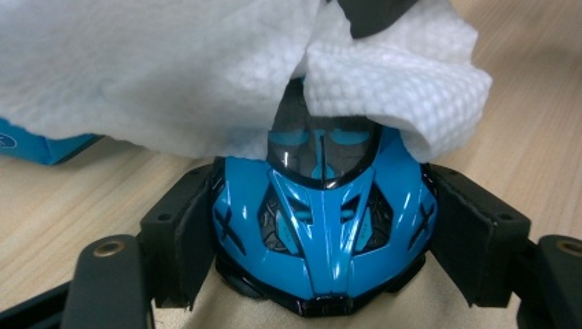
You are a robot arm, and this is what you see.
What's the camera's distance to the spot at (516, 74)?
14.8 cm
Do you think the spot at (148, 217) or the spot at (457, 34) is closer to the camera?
the spot at (148, 217)
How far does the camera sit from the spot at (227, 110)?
7.7 cm
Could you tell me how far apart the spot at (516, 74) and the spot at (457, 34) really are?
8.6 cm
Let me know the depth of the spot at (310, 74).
7.7 cm
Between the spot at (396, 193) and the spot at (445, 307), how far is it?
4.1 cm
